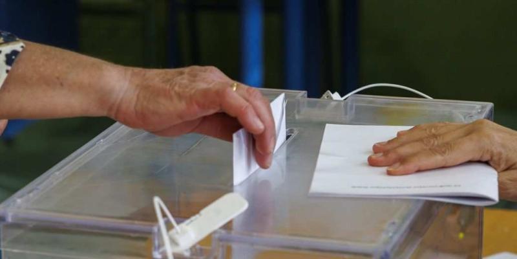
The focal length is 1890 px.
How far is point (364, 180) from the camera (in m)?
1.48
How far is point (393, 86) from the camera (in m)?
1.69
